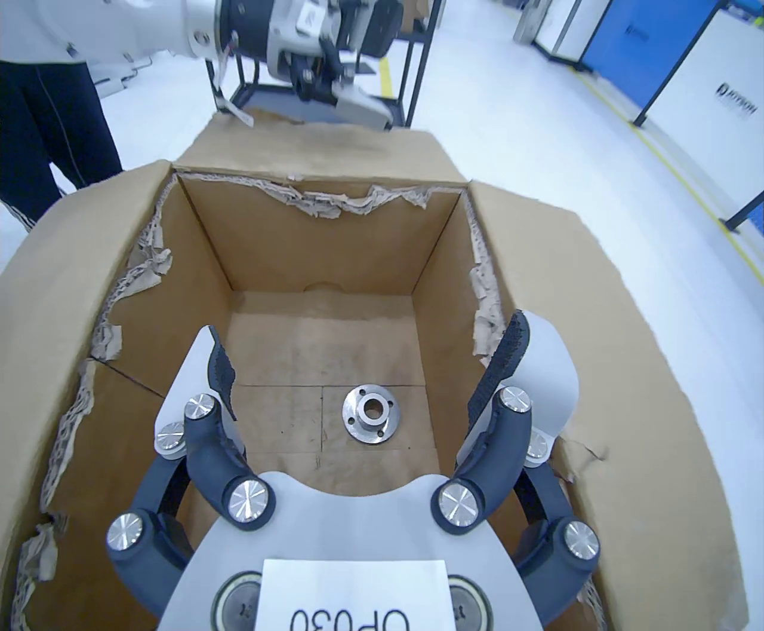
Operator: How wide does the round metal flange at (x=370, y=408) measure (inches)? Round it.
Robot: 2
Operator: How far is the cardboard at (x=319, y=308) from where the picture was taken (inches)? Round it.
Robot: 13
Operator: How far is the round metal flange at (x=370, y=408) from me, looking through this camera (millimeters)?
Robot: 282
